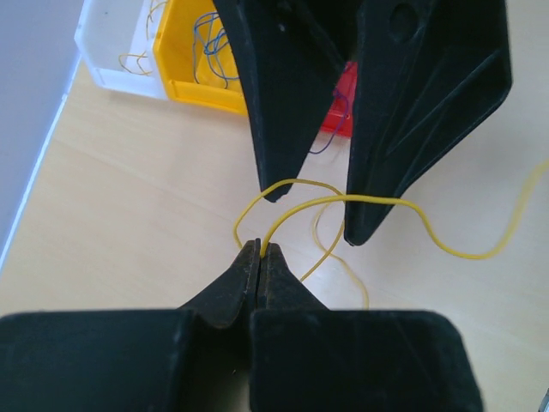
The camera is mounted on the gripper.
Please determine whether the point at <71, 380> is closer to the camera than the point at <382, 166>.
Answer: yep
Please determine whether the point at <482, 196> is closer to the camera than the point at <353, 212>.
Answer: nope
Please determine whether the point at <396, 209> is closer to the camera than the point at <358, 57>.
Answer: nope
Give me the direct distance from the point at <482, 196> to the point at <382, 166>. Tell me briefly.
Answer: It comes to 29.3 centimeters.
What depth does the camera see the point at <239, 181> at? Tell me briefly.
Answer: Looks like 42.2 centimeters.
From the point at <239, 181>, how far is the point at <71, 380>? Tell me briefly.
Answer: Close to 39.7 centimeters.
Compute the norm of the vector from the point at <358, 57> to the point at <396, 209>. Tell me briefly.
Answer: Roughly 29.8 centimeters.
